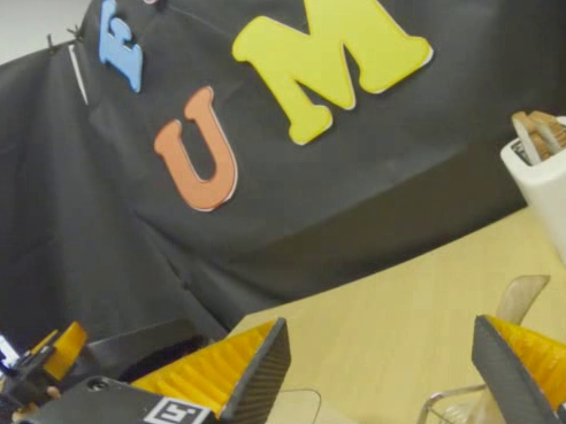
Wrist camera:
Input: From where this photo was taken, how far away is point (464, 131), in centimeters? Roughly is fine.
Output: I'd say 55 cm.
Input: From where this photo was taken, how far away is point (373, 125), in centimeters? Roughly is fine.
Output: Point (373, 125) sits about 65 cm away.
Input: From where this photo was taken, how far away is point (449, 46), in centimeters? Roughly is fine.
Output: 50 cm, roughly.
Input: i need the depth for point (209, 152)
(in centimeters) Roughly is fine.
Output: It's about 97 cm away.
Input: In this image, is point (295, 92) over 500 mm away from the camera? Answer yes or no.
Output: yes
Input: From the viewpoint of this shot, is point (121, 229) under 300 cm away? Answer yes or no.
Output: yes
